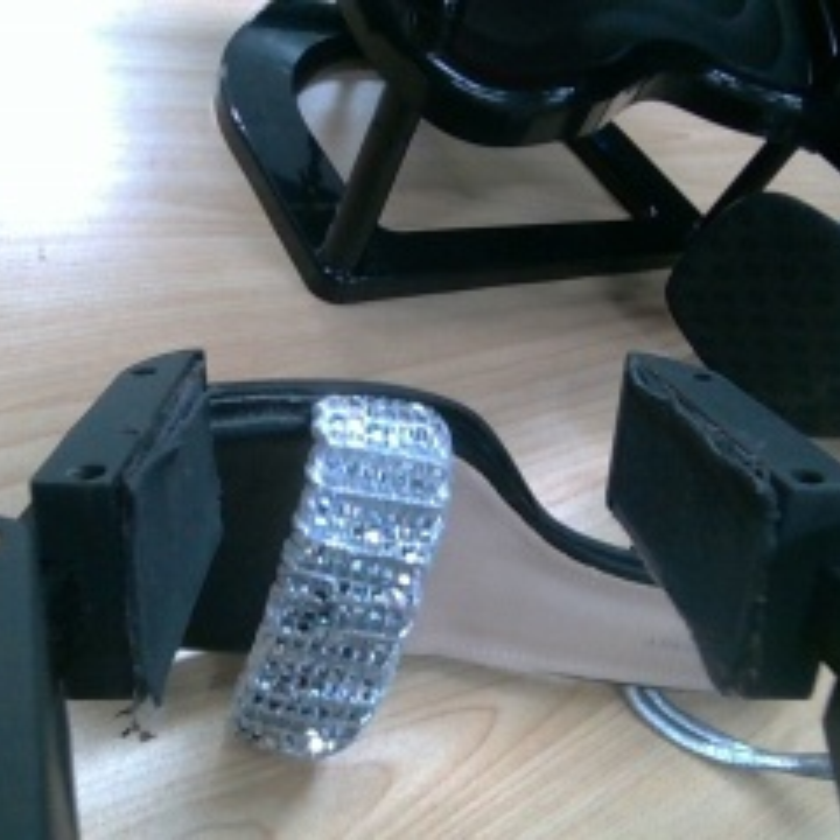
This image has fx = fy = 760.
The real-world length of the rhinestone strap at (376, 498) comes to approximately 82 millimetres.
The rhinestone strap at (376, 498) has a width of 29 millimetres.
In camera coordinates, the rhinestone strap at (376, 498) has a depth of 147 millimetres.
